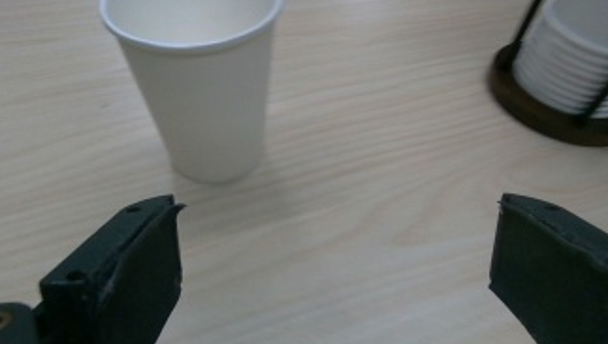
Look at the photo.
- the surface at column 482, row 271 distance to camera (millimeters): 195
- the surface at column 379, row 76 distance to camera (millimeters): 296
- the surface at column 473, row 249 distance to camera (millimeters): 203
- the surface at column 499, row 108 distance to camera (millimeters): 277
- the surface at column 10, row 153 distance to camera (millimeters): 233
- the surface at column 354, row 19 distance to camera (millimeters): 347
